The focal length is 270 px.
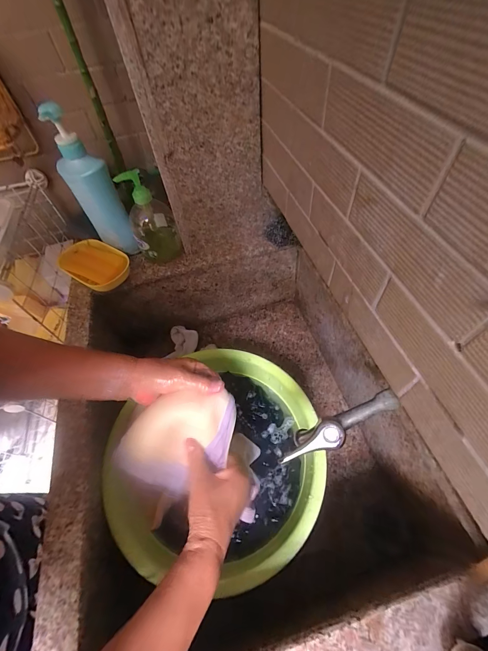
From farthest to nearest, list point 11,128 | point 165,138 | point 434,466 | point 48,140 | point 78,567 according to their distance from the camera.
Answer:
point 48,140, point 11,128, point 165,138, point 434,466, point 78,567

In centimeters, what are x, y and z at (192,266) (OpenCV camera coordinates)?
(-10.3, -11.6, 54.3)

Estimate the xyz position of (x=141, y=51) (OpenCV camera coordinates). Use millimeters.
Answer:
(-119, -318, 318)

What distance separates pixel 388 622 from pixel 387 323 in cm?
28.1

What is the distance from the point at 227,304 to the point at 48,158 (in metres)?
0.466

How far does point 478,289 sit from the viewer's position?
15.6 centimetres

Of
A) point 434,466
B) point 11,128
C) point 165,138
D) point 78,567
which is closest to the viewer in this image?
point 78,567

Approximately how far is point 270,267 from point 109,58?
0.455m

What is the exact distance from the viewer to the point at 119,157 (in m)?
0.497

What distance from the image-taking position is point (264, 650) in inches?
10.06

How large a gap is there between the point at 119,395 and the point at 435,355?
1.149 feet

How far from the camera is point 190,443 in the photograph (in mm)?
366

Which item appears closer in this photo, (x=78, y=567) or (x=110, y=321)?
(x=78, y=567)

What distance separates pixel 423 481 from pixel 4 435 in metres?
1.046

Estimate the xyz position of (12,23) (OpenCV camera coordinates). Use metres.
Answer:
(-0.335, -0.437, 0.396)

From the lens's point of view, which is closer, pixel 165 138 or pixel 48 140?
pixel 165 138

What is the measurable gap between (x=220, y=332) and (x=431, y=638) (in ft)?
1.931

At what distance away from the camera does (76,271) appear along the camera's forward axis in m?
0.517

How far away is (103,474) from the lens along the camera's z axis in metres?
0.435

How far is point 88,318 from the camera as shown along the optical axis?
490 mm

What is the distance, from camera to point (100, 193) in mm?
468

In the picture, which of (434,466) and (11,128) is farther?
(11,128)

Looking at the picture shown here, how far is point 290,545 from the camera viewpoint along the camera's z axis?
363mm
